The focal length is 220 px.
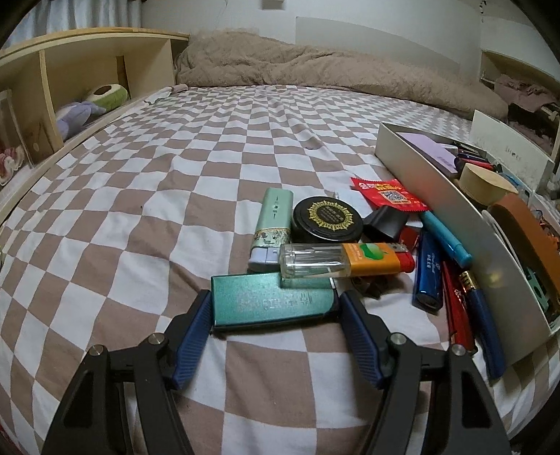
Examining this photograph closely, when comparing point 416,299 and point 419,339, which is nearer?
point 419,339

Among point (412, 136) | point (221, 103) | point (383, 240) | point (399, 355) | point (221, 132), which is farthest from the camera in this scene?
point (221, 103)

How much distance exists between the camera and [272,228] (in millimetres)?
145

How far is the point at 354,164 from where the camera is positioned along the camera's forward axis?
0.260 meters

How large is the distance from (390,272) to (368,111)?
22.42 inches

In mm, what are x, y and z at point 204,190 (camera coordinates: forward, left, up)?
(188, 66, 34)

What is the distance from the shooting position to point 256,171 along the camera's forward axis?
0.740 ft

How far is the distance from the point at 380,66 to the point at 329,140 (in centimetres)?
89.9

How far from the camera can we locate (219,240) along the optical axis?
0.464 ft

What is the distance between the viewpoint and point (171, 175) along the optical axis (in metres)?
0.206

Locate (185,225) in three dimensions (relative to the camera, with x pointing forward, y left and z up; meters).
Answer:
(0.150, 0.068, 0.002)

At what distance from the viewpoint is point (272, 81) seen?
0.801 m

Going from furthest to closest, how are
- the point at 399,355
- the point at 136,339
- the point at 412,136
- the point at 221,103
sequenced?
1. the point at 221,103
2. the point at 412,136
3. the point at 136,339
4. the point at 399,355

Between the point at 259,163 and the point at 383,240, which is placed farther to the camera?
the point at 259,163

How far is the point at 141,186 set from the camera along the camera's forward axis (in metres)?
0.189

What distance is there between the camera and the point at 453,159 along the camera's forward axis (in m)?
0.200

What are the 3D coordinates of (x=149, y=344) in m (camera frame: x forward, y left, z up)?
(0.063, 0.048, -0.043)

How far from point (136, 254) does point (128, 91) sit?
1.106 meters

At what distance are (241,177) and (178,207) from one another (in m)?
0.072

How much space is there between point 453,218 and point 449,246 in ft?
0.084

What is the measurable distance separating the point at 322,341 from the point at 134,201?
18.6 cm

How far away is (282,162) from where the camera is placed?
24.8cm

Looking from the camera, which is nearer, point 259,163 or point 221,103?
point 259,163
